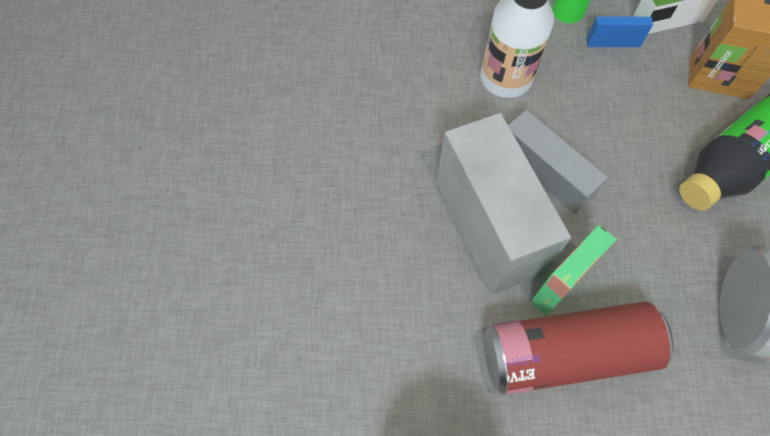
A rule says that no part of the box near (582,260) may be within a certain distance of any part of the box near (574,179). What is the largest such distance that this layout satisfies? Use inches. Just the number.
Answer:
1.7
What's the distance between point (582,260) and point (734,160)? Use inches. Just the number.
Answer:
7.1
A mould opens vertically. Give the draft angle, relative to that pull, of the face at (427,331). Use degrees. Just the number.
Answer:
90
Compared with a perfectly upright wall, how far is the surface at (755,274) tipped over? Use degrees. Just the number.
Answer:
0
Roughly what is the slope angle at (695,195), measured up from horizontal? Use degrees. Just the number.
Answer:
90
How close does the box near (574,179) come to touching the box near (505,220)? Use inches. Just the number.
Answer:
0.8
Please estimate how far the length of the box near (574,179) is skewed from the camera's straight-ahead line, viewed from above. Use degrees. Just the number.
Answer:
42
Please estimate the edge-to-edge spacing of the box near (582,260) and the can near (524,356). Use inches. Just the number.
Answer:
0.3
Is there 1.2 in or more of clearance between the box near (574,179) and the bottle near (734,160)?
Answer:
yes
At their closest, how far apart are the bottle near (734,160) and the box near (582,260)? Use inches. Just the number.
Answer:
4.3
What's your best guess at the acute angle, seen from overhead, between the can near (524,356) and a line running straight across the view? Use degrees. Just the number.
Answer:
9
